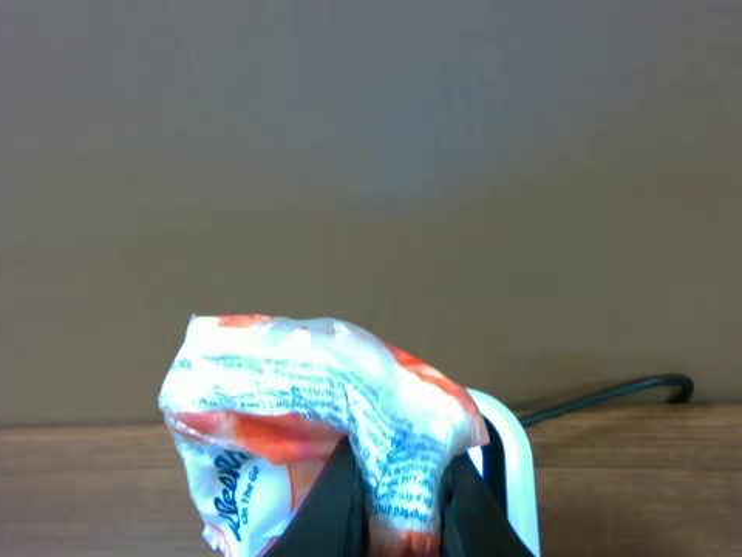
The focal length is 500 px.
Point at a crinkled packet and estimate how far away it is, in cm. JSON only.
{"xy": [280, 384], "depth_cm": 9.7}
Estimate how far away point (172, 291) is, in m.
0.248
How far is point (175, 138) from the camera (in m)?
0.201
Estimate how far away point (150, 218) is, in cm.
22.5
